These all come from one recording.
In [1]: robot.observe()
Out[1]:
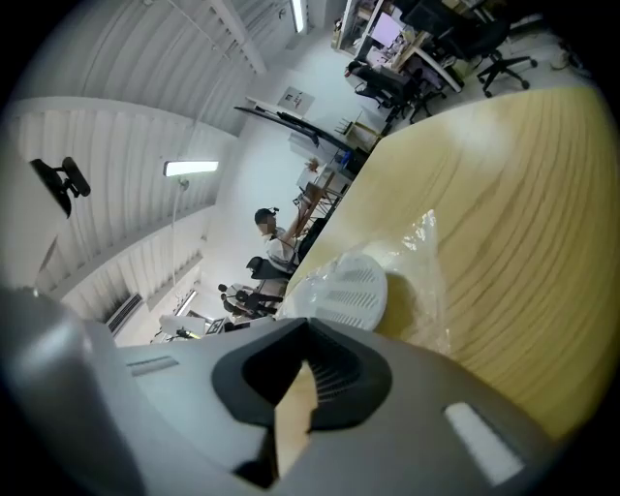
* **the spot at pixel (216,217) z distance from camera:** 12ft
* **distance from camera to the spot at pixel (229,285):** 15ft
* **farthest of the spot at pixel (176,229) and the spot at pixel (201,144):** the spot at pixel (176,229)
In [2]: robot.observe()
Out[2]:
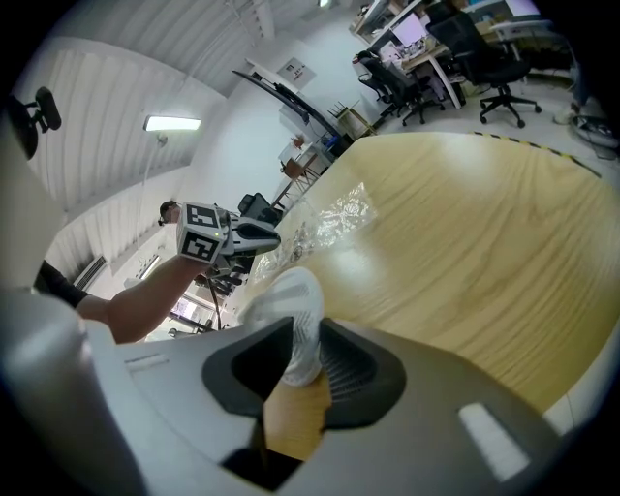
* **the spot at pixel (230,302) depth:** 11ft
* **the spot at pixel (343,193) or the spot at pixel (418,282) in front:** the spot at pixel (418,282)
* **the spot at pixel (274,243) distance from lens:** 1ft
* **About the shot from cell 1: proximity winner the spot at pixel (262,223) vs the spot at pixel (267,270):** the spot at pixel (262,223)
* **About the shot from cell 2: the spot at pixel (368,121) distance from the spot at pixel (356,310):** 12ft
